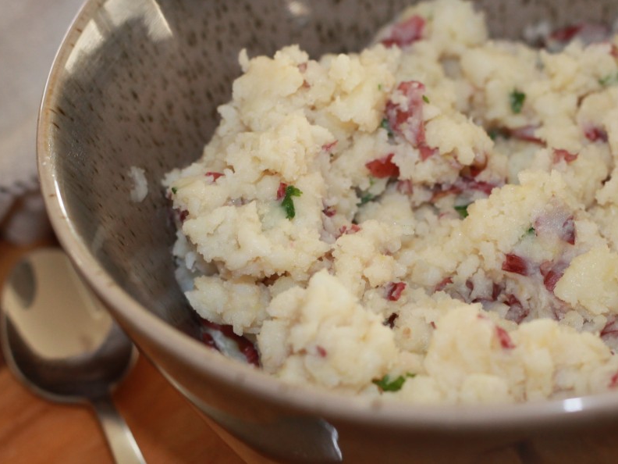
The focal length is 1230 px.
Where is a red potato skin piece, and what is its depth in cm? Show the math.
Location: (410, 118)
Edge pixels: (403, 81), (421, 159)
Size in the image = √((421 - 403)² + (159 - 81)²) = 80 px
Physical size ≈ 1.8 cm
Distance = focal length · physical size / size in the image = 1230 · 1.8 / 80 = 27.7 cm
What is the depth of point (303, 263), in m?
0.252
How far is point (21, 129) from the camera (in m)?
0.323
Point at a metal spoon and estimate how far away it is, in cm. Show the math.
Location: (65, 341)
Edge pixels: (19, 262), (137, 463)
Size in the image = √((137 - 19)² + (463 - 262)²) = 233 px
Physical size ≈ 5.9 cm
Distance = focal length · physical size / size in the image = 1230 · 5.9 / 233 = 31.1 cm
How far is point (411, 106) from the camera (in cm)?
27.8
